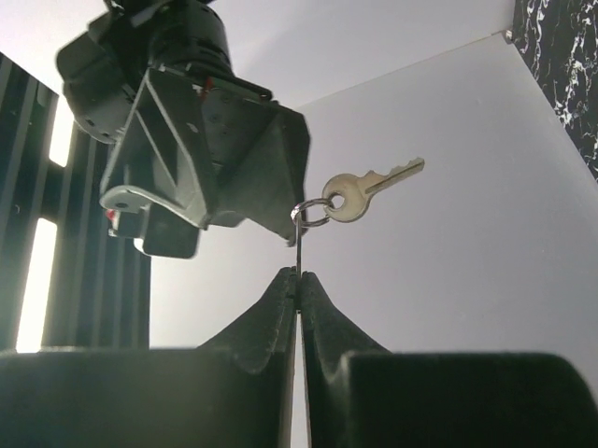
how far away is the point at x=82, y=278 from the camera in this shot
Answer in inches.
Approximately 85.1 inches
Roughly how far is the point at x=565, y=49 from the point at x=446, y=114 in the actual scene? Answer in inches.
Approximately 10.3 inches
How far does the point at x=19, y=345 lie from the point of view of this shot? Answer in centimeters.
Approximately 175.4 centimeters
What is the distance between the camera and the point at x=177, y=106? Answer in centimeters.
Approximately 18.1 centimeters
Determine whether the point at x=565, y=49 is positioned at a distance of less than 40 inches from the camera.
Yes
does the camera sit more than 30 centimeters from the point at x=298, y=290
No
